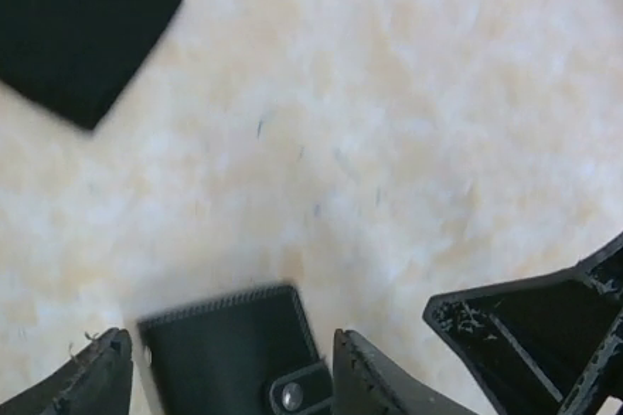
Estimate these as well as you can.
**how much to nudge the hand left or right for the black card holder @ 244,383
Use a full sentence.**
Seen from the wrist camera, the black card holder @ 244,383 is offset from the fingertips by 6 mm right.

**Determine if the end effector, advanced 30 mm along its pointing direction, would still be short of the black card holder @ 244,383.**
Yes.

